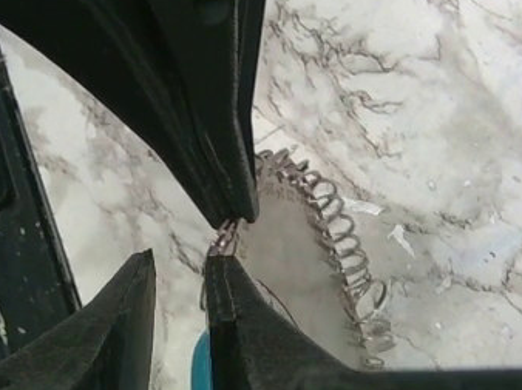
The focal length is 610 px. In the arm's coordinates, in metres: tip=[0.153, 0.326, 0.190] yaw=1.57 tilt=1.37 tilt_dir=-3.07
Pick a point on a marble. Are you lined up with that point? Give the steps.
Marble: at (481, 40)
Where the gripper would land if lowered straight down: (299, 381)
Error right in the image: about 0.119 m
Error up in the image: about 0.178 m
Image right, in the arm's axes = (cos(yaw), sin(yaw)) = (cos(1.57), sin(1.57)) = (0.001, 1.000)
Image up, in the arm's axes = (-sin(yaw), cos(yaw)) = (-1.000, 0.001)
Move = error right * image right + error up * image up = 0.119 * (0.001, 1.000) + 0.178 * (-1.000, 0.001) = (-0.178, 0.119) m
Goal = tip + move = (0.153, 0.326) + (-0.178, 0.119) = (-0.025, 0.445) m
Distance to move = sqrt((-0.178)^2 + 0.119^2) = 0.214 m
Lined up (within 0.02 m)? 0.214 >= 0.02, so no
